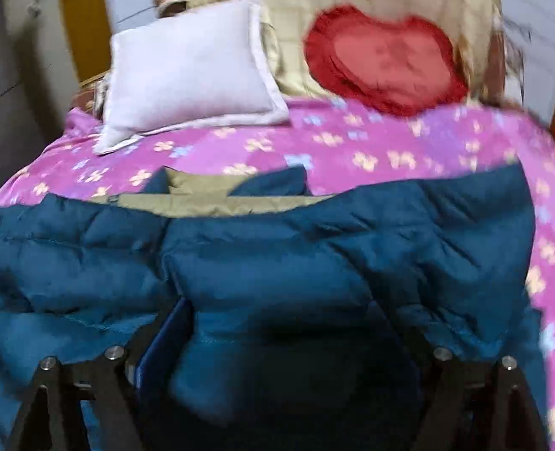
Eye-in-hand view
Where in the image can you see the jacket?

column 288, row 254

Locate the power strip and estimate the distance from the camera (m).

Not in frame

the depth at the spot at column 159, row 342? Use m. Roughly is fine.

Roughly 0.08 metres

